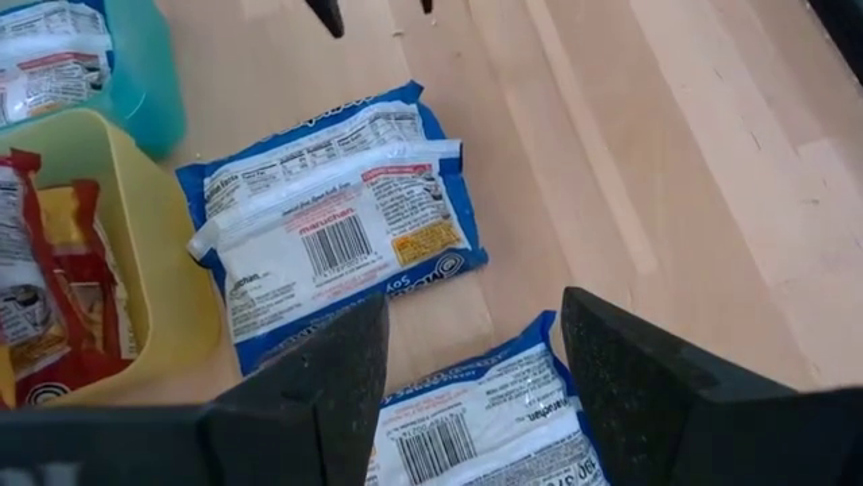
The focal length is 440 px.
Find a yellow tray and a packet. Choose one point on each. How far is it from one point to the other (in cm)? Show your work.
Yellow tray: at (88, 150), depth ≈ 21.5 cm
Packet: at (358, 231), depth ≈ 21.5 cm
Offset in the image plane ≈ 14.1 cm
Depth offset = 21.5 - 21.5 = 0.0 cm
Total distance = √(offset in the image plane² + depth offset²) = √(14.1² + 0.0²) = 14.1 cm
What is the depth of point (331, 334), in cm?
8.1
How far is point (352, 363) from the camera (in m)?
0.07
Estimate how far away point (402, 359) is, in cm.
23.1
